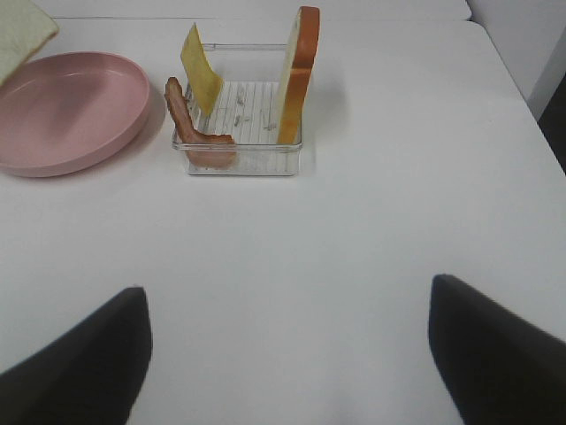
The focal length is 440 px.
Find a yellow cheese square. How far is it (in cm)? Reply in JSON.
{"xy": [202, 74], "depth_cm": 52.6}
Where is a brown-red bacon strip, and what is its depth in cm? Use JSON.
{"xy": [190, 128], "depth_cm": 46.1}
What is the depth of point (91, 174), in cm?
48.2
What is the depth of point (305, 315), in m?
0.37
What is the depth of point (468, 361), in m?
0.10
